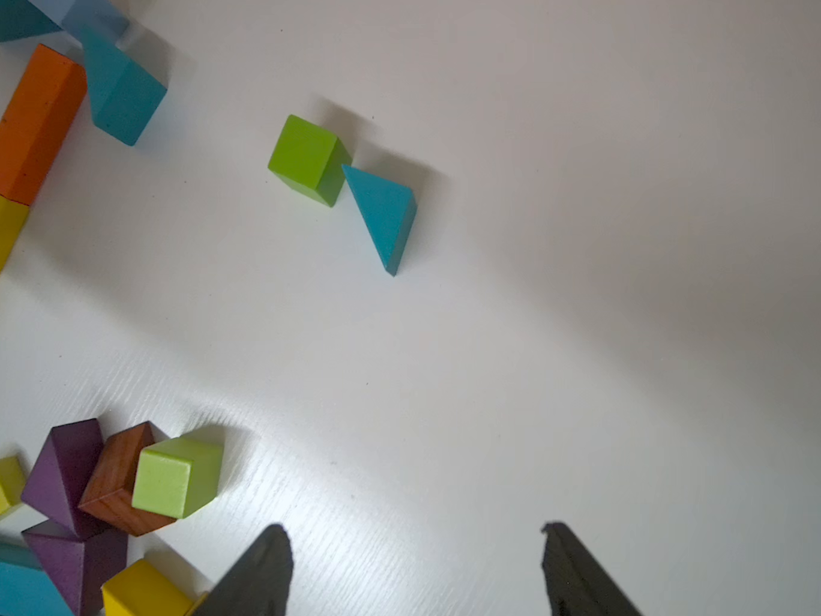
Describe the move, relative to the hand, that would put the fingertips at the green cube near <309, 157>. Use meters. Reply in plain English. Should be 0.051 metres to the left, 0.065 metres up and 0.164 metres forward.
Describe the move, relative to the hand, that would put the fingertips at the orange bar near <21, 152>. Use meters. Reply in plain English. Should be 0.237 metres to the left, 0.064 metres up and 0.200 metres forward.
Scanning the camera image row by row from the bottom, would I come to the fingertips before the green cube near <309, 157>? Yes.
